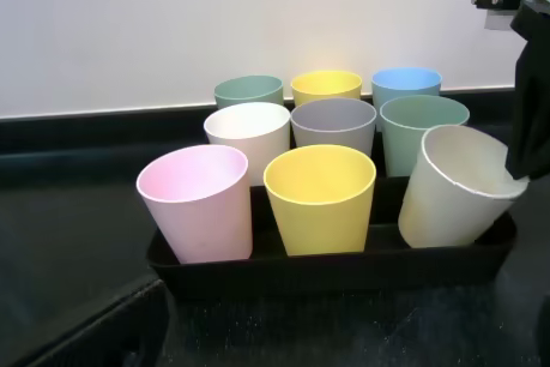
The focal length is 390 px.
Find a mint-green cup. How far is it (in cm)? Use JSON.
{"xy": [413, 114], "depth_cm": 36.1}
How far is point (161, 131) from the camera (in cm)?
49.6
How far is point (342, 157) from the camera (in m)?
0.286
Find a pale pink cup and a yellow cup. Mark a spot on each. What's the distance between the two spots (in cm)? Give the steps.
Pale pink cup: at (192, 185), depth ≈ 30.2 cm
Yellow cup: at (320, 175), depth ≈ 29.6 cm
Difference in the image plane ≈ 10.0 cm
Depth difference = 30.2 - 29.6 = 0.6 cm
Total distance = √(difference in the image plane² + depth difference²) = √(10.0² + 0.6²) = 10.0 cm
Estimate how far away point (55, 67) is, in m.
0.466
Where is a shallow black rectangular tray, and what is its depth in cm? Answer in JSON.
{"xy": [392, 265], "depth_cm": 26.7}
